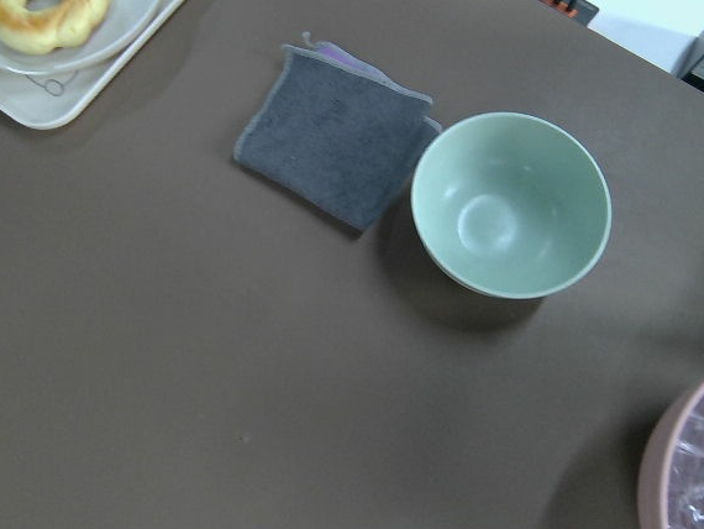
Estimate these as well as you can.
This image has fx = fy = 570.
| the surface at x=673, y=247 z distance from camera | 43 cm. |
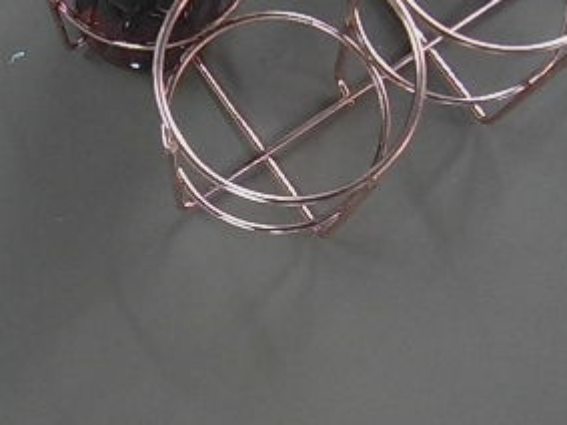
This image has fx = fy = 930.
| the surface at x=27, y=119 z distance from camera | 41 cm. |
